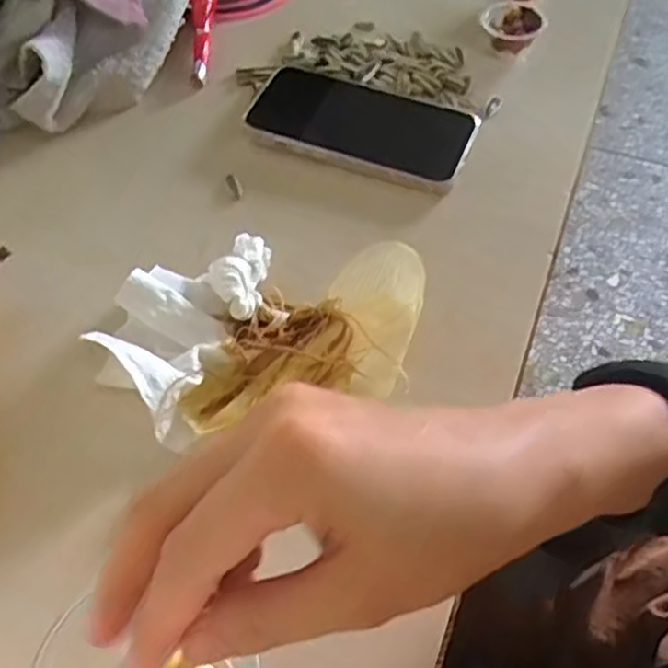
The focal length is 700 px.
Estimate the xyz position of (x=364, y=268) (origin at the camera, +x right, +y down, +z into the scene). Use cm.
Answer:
(1.7, -3.5, 37.6)

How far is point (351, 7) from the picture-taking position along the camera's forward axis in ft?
1.725

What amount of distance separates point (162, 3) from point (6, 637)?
0.390 m

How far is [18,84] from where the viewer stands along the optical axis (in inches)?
17.77

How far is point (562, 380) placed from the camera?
1.135 meters

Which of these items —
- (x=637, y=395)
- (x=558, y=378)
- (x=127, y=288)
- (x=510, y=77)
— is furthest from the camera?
(x=558, y=378)

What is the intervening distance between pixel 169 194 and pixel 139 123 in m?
0.066

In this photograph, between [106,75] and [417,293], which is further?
[106,75]

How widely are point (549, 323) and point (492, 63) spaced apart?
2.460 ft

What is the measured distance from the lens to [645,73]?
58.91 inches

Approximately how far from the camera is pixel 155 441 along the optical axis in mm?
340

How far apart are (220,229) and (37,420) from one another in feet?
0.499

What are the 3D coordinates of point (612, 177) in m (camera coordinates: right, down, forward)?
(0.541, -0.305, 1.354)

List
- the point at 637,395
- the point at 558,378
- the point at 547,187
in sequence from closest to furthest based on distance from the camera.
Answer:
the point at 637,395 < the point at 547,187 < the point at 558,378

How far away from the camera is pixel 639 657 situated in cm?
43.7

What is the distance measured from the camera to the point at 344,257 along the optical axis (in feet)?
1.349

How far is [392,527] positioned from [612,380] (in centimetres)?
11.9

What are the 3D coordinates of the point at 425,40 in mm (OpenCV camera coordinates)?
(66, -211, 502)

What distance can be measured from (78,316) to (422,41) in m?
0.307

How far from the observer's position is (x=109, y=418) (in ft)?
1.156

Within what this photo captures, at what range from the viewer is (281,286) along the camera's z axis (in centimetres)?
39.6

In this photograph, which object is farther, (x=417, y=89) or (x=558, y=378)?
(x=558, y=378)
